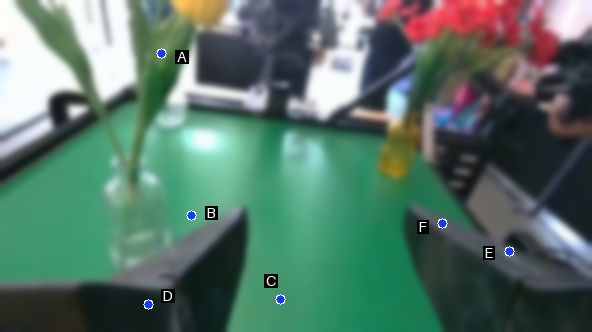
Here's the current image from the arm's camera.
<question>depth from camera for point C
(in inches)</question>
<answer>The camera is 13.0 inches from point C.</answer>
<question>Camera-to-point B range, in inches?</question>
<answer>I'd estimate 16.6 inches.</answer>
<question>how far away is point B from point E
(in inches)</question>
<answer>Somewhere around 16.0 inches.</answer>
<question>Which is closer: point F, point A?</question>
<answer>Going with point F.</answer>
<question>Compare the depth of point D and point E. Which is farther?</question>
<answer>Point E.</answer>
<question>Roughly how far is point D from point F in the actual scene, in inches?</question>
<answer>My estimate is 3.0 inches.</answer>
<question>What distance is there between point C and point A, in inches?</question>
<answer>Straight line: 10.6 inches.</answer>
